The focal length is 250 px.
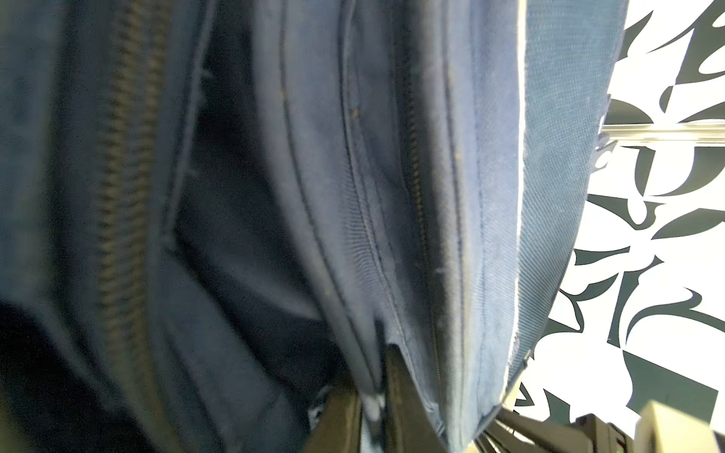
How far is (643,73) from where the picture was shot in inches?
19.06

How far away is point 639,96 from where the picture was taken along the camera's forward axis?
21.11 inches

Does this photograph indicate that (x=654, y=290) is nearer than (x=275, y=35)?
No

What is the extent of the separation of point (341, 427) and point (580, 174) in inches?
7.54

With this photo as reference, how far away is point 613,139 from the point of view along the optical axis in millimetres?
653

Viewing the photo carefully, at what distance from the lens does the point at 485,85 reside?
66 mm

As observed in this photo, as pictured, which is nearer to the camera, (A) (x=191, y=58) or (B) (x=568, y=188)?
(A) (x=191, y=58)

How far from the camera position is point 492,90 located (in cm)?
6.8

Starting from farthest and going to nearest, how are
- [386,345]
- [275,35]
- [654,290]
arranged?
[654,290] → [386,345] → [275,35]

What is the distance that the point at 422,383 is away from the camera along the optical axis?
0.312 feet

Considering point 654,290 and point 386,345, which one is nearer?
point 386,345

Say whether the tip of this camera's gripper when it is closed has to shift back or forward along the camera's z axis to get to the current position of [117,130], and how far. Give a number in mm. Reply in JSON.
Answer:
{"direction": "back", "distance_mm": 47}

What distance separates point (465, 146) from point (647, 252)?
2.654 ft

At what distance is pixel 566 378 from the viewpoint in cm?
63.3

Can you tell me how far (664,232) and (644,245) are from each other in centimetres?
4.3

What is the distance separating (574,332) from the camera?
0.64 meters

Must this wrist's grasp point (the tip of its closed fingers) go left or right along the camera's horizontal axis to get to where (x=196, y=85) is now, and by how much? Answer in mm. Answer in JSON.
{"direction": "left", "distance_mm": 34}

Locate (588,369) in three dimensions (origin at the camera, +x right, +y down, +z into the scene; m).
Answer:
(0.530, 0.339, 0.611)

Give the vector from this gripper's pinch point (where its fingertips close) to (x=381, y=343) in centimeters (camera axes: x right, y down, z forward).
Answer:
(0.5, -1.3, -1.1)

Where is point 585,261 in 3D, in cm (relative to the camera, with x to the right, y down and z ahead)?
(56.0, 10.3, 65.4)

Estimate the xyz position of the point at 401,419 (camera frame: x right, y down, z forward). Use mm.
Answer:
(8, 49, 66)

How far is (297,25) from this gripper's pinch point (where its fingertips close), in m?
0.10

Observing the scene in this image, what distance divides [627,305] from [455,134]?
80.8cm

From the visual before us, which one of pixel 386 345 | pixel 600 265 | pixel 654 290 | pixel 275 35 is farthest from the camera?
pixel 600 265

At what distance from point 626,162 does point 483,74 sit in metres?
0.85

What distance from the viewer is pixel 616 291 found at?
60.4 centimetres

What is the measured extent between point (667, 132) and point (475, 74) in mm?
859
